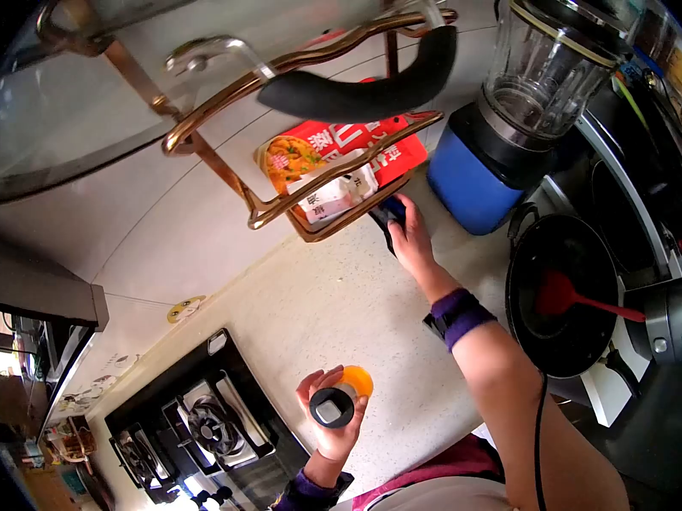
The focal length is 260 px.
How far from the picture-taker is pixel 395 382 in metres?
0.457

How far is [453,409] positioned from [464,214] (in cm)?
39.3

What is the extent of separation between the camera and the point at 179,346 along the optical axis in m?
0.529

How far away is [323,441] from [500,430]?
0.241m

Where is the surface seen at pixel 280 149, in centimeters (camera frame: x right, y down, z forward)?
(-7.2, -12.4, 28.6)

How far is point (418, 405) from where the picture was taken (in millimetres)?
441

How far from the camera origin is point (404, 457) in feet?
1.354

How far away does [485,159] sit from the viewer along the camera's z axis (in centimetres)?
32.7

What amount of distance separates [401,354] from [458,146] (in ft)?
1.252

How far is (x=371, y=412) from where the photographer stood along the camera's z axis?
44.5 cm

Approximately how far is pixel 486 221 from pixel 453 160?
13.0 centimetres

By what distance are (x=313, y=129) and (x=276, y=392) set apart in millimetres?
492

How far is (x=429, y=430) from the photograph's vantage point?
42.4 cm

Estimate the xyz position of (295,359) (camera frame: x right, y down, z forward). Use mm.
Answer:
(-94, 211, 497)

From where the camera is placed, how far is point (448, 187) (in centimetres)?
44.2

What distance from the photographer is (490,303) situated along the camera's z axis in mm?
445

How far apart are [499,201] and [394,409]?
1.401ft

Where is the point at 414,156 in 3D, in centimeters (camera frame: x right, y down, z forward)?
(9.2, -12.5, 30.4)
